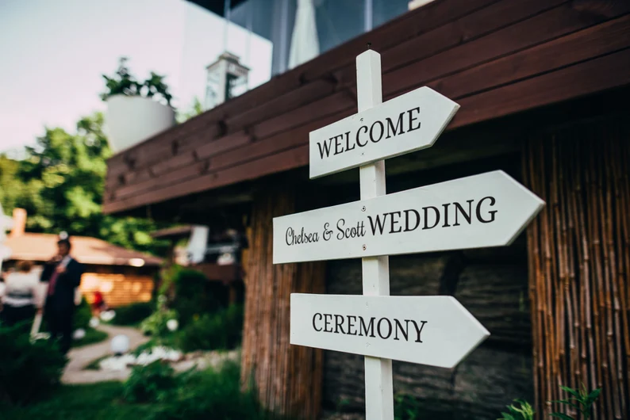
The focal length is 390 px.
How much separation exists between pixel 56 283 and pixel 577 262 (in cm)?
565

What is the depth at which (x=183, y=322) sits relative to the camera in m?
9.38

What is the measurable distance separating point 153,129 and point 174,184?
4.24 feet

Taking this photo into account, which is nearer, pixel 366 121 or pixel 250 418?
pixel 366 121

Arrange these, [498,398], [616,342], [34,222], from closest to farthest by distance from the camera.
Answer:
1. [616,342]
2. [498,398]
3. [34,222]

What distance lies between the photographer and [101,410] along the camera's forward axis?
3.46m

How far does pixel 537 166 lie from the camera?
83.0 inches

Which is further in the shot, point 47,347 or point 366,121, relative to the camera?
point 47,347

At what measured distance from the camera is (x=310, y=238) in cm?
155

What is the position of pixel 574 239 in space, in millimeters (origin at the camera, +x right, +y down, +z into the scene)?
(1290, 148, 1931)

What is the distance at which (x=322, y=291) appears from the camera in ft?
11.6

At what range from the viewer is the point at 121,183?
4793 mm

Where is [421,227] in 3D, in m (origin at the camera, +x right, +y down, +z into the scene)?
(0.34, 0.06, 1.22)

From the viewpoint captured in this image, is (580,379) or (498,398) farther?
(498,398)

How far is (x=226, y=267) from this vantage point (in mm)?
9531

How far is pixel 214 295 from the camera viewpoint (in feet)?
37.1

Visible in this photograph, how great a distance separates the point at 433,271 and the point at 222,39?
350 cm

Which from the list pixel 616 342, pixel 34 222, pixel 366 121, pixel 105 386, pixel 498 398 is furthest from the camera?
pixel 34 222

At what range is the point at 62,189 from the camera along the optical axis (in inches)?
902

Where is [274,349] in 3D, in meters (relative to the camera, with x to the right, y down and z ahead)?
(-0.35, 1.19, 3.29)

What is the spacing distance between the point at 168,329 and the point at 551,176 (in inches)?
367

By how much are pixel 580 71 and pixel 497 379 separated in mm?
1981

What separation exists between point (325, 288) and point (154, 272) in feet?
60.7
